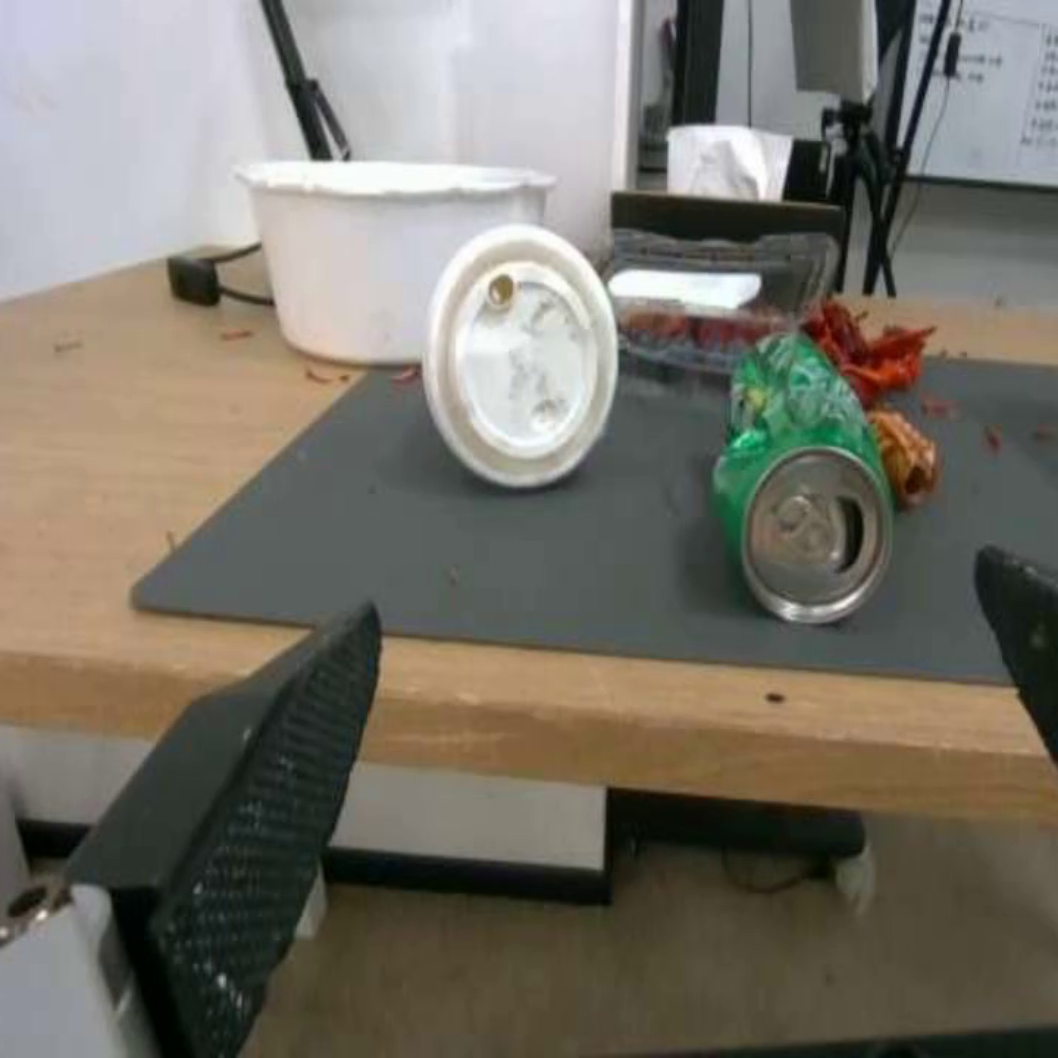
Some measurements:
Planning a pinch grasp: is the blue white-lidded cup @ (520, 353) narrower than the 13 cm finger gap? Yes or no?
Answer: Yes.
Measure the straight-line distance from the blue white-lidded cup @ (520, 353) to the crushed green can @ (797, 491). Measure in cm. A rough figure will do.
Answer: 14 cm.
Could you estimate how far the blue white-lidded cup @ (520, 353) is from the camera in cm? A rough figure will do.
Answer: 33 cm.
